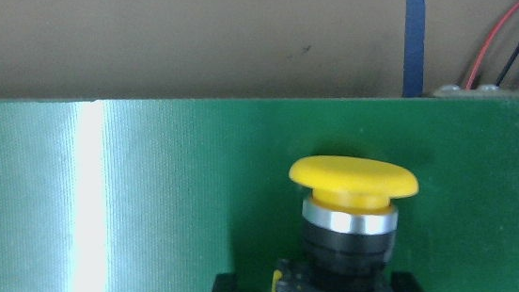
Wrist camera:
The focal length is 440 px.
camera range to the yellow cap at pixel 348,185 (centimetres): 13.6
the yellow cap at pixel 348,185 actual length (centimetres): 4.2
